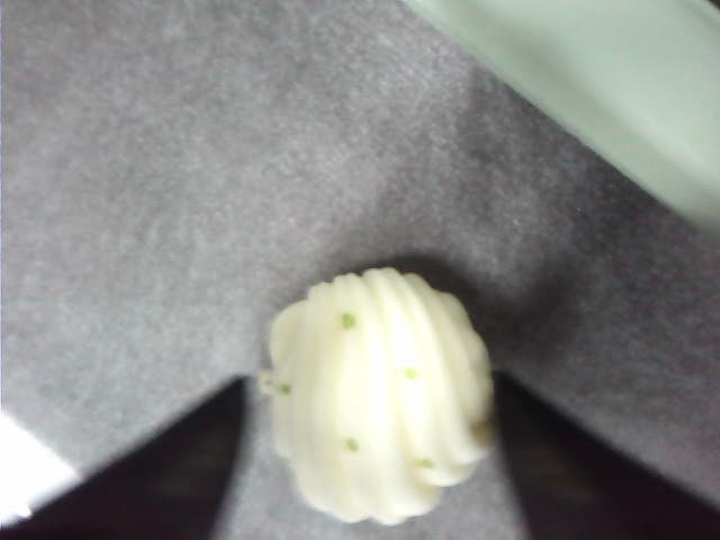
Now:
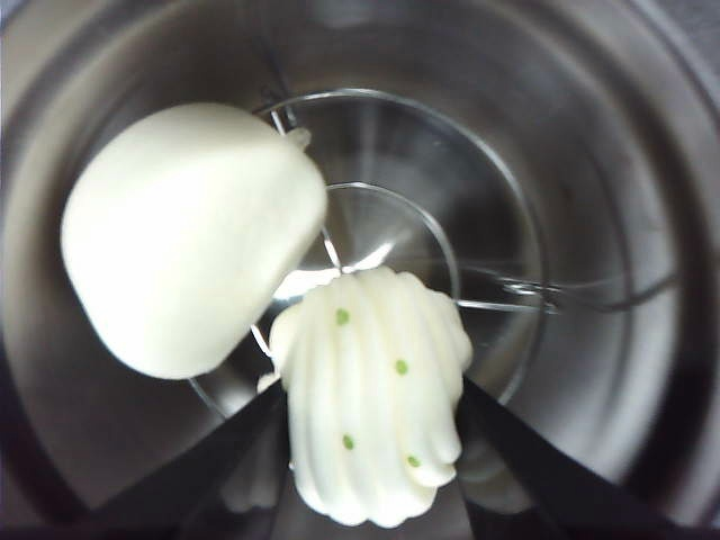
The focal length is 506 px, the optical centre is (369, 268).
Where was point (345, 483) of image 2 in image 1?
moved
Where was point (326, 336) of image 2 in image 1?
moved
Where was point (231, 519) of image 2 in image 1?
on the gripper
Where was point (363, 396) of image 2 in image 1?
moved
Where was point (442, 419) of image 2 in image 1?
moved
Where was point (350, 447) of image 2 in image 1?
moved
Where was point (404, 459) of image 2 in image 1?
moved
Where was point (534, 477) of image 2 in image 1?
on the gripper
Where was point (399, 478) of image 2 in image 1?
moved
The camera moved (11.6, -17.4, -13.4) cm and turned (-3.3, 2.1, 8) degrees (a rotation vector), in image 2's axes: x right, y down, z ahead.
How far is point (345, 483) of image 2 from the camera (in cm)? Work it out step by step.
Same point in image 1: it moved, so can't triangulate
Depth by eye ≈ 10.3 cm
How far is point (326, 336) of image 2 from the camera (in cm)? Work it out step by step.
Same point in image 1: it moved, so can't triangulate
Depth by eye ≈ 10.8 cm
